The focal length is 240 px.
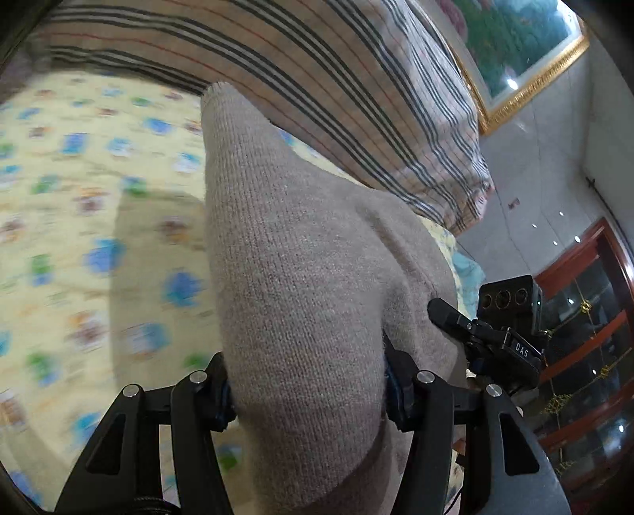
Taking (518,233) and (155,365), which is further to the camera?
(518,233)

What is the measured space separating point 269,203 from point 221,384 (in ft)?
0.23

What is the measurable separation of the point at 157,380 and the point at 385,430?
0.438 ft

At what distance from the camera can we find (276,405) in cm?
6.4

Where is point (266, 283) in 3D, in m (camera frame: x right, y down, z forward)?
(-0.014, 0.006, 0.075)

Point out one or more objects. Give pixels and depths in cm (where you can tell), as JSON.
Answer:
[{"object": "beige knit garment", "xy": [297, 277], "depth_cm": 7.8}, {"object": "yellow cartoon-print bedsheet", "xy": [79, 206]}, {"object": "striped beige blanket", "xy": [317, 71], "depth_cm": 27.0}]

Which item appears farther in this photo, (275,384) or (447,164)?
(447,164)

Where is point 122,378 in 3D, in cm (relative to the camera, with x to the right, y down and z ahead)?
(-11.8, 7.0, 10.5)

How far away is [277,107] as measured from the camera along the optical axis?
1.013 ft

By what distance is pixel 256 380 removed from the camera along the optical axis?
67mm

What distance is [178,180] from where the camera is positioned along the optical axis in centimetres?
20.4

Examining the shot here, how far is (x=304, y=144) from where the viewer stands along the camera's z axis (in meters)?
0.36

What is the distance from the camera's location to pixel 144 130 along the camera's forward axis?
186 millimetres

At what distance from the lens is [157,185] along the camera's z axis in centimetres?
18.5

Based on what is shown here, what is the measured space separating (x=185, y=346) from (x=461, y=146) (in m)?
0.65

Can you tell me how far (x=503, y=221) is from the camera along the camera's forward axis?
1210mm

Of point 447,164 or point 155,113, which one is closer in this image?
point 155,113

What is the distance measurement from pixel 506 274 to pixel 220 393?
2.20 meters
